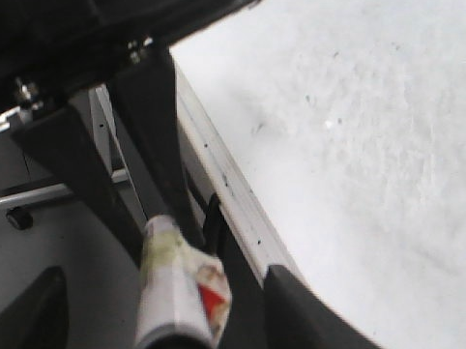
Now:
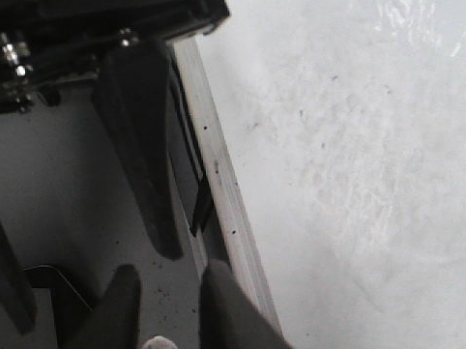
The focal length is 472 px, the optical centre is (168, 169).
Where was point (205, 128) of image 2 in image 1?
[206, 145]
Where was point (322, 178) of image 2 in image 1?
[347, 153]
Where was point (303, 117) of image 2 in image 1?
[310, 101]
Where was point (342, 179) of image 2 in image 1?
[370, 146]
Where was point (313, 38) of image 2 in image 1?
[304, 28]
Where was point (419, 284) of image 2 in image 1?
out of view
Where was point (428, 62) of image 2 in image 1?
[430, 8]
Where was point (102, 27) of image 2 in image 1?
moved
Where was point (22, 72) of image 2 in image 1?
moved
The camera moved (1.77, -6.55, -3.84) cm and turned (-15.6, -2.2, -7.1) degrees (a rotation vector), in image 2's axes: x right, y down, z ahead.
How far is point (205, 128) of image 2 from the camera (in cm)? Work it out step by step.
Match in image 1: (206, 145)
Lens distortion: small
Without the rotation = (206, 145) rotated by (15.6, 2.2, 7.1) degrees = (238, 17)
Disparity in y = 17 - 128 = -111 px
Pixels from centre = 17 - 169 = -152 px
Depth = (focal length · move down - pixels from centre · move ahead) / disparity = (472 · (-6.55) - (-152) · (-3.84)) / (-111) = (-3091.6 - 583.68) / (-111) = -3675.28 / (-111) = 33.1 cm
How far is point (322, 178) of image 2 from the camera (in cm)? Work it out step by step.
Match in image 1: (347, 153)
Lens distortion: small
Without the rotation = (347, 153) rotated by (15.6, 2.2, 7.1) degrees = (385, 44)
Disparity in y = 44 - 178 = -134 px
Pixels from centre = 44 - 169 = -125 px
Depth = (focal length · move down - pixels from centre · move ahead) / disparity = (472 · (-6.55) - (-125) · (-3.84)) / (-134) = (-3091.6 - 480) / (-134) = -3571.6 / (-134) = 26.7 cm
